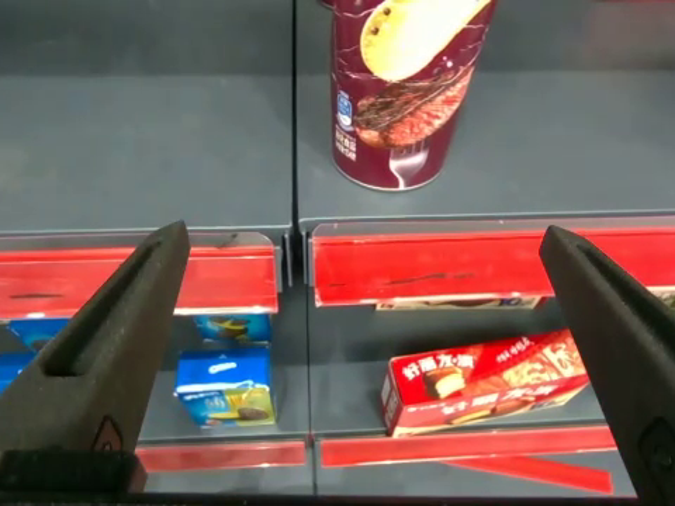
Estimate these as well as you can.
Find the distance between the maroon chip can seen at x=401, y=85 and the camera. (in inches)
7.6 in.
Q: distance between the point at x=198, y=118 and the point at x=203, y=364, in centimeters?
26.4 cm.
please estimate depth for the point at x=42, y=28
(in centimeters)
34.4 cm.
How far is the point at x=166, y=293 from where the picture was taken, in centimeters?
10.5 cm.
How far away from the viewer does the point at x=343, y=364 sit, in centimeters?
57.7 cm.
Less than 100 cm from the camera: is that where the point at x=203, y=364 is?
Yes.
